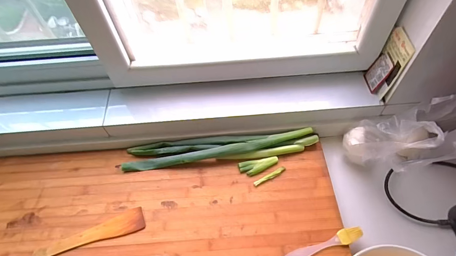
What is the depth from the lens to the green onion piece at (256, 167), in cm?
57.4
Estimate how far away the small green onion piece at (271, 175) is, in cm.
56.4
